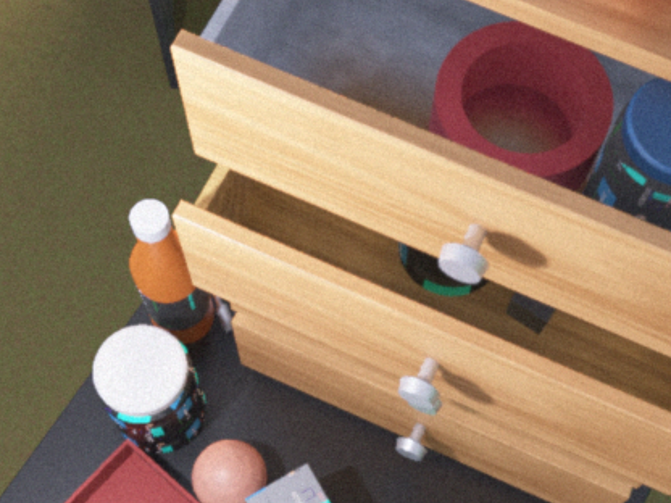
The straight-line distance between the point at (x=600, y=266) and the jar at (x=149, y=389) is 18.9 inches.
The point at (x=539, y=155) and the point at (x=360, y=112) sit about 5.0 inches from each other.
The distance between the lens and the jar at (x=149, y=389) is 38.1 inches.
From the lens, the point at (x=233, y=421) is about 43.2 inches away.
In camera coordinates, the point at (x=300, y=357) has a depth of 39.1 inches.
